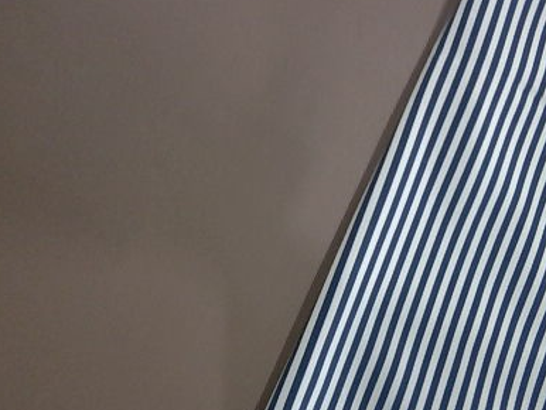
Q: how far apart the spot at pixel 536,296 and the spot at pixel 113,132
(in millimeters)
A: 192 millimeters.
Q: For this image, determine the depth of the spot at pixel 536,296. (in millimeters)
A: 280 millimeters.
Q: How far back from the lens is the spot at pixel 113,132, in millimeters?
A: 270 millimeters.
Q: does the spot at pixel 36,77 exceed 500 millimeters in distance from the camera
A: No.
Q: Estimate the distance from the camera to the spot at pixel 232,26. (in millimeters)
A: 278 millimeters.
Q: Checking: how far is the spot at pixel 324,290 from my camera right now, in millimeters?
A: 270 millimeters.
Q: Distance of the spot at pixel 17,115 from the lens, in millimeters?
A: 267 millimeters.
